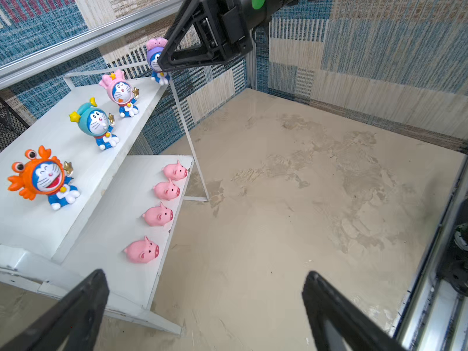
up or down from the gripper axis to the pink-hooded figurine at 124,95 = up
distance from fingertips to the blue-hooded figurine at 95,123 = 18.2 cm
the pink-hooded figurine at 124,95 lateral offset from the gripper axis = 9.9 cm to the left
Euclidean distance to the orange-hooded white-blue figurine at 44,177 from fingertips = 15.1 cm
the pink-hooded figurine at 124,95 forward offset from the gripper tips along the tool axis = 19.5 cm
